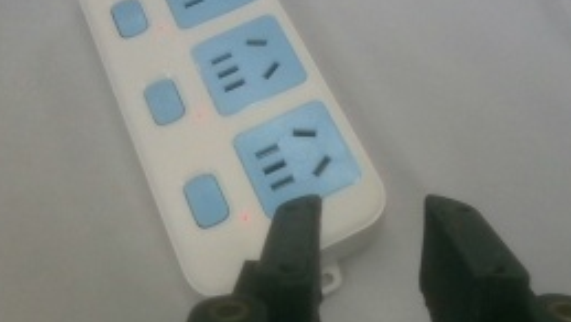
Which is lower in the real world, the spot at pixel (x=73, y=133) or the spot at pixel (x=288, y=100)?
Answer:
The spot at pixel (x=73, y=133).
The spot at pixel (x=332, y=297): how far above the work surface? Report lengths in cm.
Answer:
Around 0.0 cm.
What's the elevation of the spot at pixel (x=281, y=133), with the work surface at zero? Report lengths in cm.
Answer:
Around 3.0 cm.
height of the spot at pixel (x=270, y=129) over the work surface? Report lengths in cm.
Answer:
Around 3.0 cm.
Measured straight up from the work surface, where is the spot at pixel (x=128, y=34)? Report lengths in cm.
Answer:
Around 2.9 cm.
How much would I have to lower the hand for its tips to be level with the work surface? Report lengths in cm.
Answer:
Around 6.8 cm.
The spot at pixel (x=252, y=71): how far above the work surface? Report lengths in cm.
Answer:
Around 2.9 cm.
